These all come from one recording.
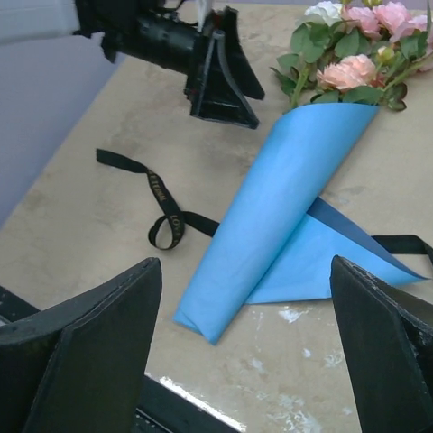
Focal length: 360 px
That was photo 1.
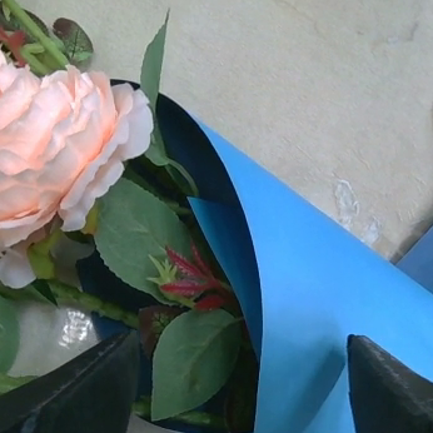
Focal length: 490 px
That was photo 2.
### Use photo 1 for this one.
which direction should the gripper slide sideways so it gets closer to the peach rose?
right

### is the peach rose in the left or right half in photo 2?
left

